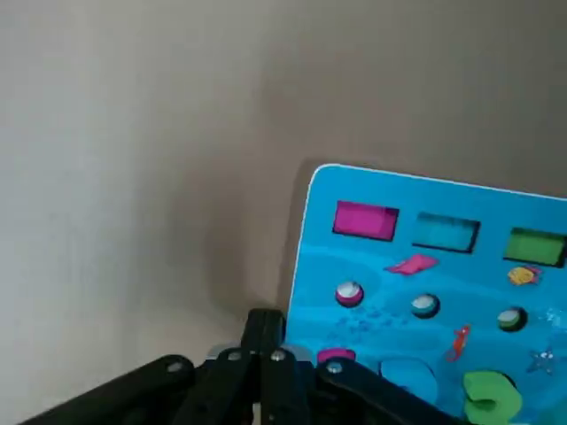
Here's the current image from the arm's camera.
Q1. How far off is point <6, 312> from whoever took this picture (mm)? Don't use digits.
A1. one hundred sixty-two millimetres

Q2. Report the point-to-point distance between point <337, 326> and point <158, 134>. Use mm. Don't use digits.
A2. one hundred eleven millimetres

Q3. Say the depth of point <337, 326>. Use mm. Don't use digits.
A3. one hundred forty-nine millimetres

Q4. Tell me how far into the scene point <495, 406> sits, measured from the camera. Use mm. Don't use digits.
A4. one hundred fifty-one millimetres

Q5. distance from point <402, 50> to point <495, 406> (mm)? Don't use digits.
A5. one hundred fifty-seven millimetres

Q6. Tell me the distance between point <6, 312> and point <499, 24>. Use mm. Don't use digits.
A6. two hundred forty-three millimetres

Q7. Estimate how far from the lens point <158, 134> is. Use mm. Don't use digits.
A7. one hundred thirty-nine millimetres

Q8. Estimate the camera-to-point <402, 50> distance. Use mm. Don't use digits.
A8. one hundred twenty-seven millimetres

